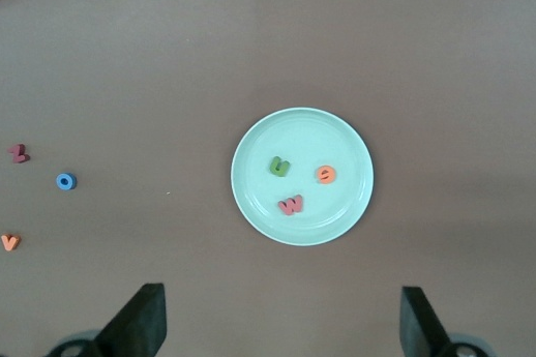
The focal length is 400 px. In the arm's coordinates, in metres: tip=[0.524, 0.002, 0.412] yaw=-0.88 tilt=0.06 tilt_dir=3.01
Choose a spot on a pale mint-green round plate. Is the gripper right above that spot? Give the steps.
Pale mint-green round plate: pixel (308, 138)
Where the gripper would land: (315, 146)
Gap right in the picture: about -0.008 m
Gap up in the picture: about 0.012 m
Picture right, in the arm's axes = (cos(yaw), sin(yaw)) = (cos(-0.88), sin(-0.88)) = (0.637, -0.771)
Picture up, in the arm's axes = (-sin(yaw), cos(yaw)) = (0.771, 0.637)
Move = gap right * picture right + gap up * picture up = -0.008 * (0.637, -0.771) + 0.012 * (0.771, 0.637) = (0.004, 0.014) m
New position = tip + move = (0.524, 0.002) + (0.004, 0.014) = (0.528, 0.016) m
Distance to move = sqrt(0.004^2 + 0.014^2) = 0.015 m
Lined up (within 0.02 m)? 0.015 < 0.02, so yes
